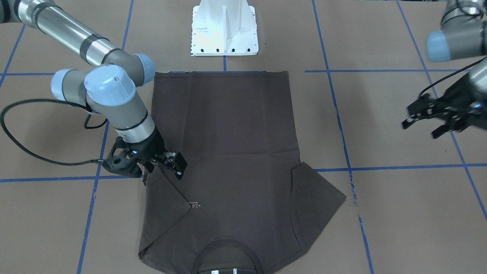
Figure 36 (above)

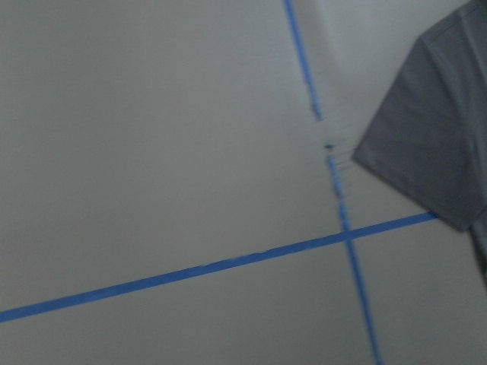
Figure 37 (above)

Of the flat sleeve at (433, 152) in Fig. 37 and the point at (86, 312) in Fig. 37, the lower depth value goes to the point at (86, 312) in Fig. 37.
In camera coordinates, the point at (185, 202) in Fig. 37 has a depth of 15.8 inches.
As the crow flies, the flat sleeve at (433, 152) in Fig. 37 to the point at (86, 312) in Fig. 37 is 17.9 inches.
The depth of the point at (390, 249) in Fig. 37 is 16.6 inches.
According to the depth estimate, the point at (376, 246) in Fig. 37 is 16.6 inches from the camera.
